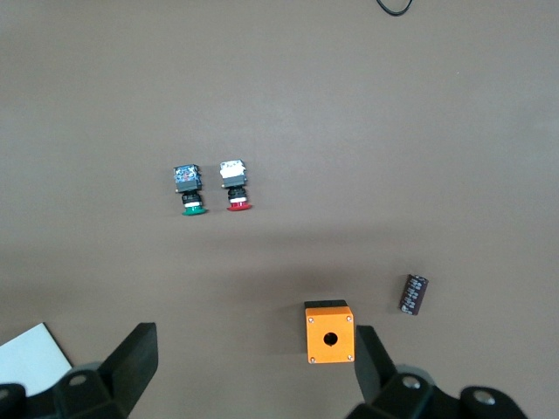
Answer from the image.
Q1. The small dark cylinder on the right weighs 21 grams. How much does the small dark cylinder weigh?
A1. The small dark cylinder weighs 21 grams.

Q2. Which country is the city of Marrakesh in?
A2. Marrakesh is in Morocco.

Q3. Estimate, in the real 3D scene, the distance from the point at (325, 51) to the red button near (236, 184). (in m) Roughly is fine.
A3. The segment joining the point at (325, 51) and the red button near (236, 184) has a length of 0.26 m.

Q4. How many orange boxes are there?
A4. One

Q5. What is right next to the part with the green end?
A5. The similar part with the red end

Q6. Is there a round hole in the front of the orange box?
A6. Yes, it has one

